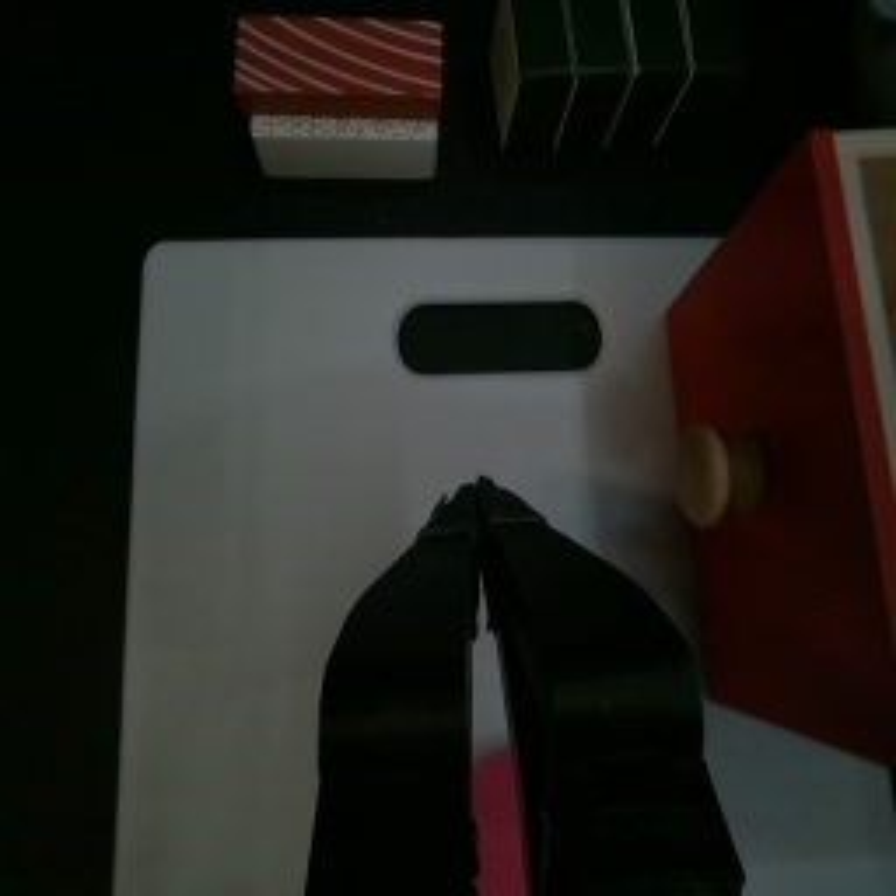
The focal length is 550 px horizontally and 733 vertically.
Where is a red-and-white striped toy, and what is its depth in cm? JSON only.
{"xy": [344, 78], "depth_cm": 20.7}
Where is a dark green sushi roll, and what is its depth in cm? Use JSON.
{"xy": [593, 50], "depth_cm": 20.7}
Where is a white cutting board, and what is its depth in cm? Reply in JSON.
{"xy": [246, 526], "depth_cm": 20.7}
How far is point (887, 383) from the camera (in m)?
0.132
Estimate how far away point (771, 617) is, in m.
0.167
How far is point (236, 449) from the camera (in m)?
0.211
